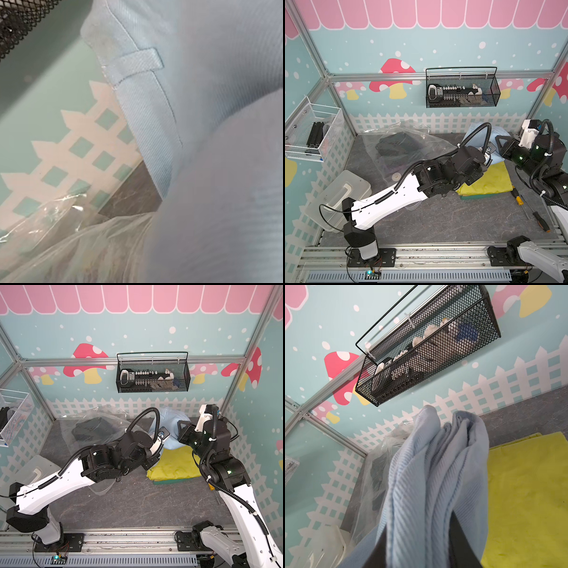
<question>Is the gap between the camera and point [42, 173] smaller than 100 cm? Reply YES or NO.</question>
<answer>YES</answer>
<question>Would point [124, 178] be farther from the viewpoint than point [38, 112]? Reply YES or NO.</question>
<answer>YES</answer>
<question>i need the depth for point [43, 211]
Give it in centimeters.</question>
<answer>71.0 cm, roughly.</answer>
